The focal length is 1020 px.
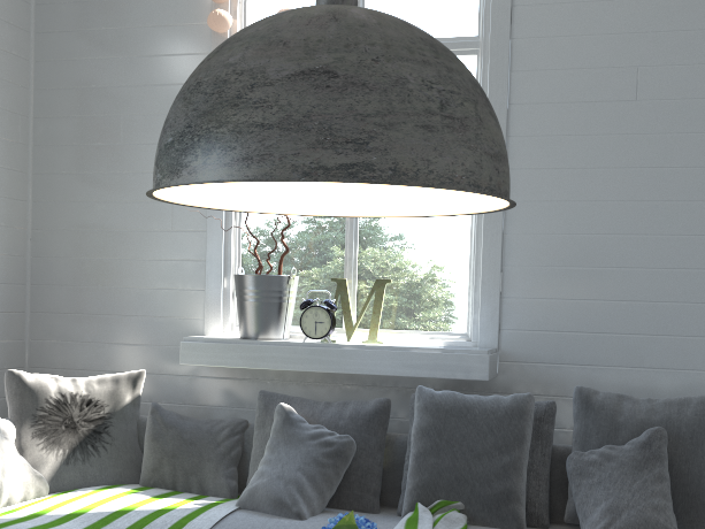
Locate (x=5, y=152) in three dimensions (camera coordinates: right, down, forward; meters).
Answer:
(-1.78, -0.57, 5.23)

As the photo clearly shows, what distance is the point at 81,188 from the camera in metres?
5.36

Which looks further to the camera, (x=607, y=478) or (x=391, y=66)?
(x=607, y=478)

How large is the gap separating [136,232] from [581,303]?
2.26 meters

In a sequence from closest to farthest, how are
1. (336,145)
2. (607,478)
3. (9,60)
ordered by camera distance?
1. (336,145)
2. (607,478)
3. (9,60)

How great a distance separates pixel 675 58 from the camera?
461 centimetres

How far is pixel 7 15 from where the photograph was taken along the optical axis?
207 inches

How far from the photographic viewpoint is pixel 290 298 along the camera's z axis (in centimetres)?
487

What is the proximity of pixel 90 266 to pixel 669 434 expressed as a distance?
3003 millimetres

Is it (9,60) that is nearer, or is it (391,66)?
(391,66)

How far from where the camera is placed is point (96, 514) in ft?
13.0

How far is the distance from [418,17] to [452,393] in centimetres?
186

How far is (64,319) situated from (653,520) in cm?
317

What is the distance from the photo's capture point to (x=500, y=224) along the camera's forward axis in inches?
188

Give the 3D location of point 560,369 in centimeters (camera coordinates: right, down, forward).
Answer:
(95, 48, 468)

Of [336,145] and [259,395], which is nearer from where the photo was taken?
[336,145]

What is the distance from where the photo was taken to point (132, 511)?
13.3 feet

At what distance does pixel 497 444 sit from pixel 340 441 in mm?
665

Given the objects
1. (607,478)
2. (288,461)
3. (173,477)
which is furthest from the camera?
(173,477)

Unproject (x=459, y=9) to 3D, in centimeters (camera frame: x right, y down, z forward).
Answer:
(50, -119, 494)

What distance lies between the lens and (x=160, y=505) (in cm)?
419

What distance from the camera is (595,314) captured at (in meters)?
4.65

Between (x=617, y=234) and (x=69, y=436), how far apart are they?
2640mm
